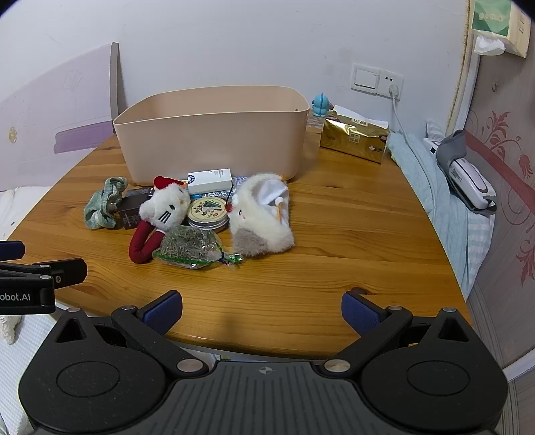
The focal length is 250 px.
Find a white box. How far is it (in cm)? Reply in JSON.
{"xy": [210, 179], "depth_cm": 31.5}
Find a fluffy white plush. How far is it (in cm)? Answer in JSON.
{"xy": [261, 218], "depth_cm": 25.9}
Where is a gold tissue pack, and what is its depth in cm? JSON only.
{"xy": [354, 139], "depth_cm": 43.9}
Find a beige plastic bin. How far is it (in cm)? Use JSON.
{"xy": [214, 134], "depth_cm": 29.9}
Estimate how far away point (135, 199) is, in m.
0.29
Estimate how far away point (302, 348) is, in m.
0.20
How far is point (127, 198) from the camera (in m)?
0.29
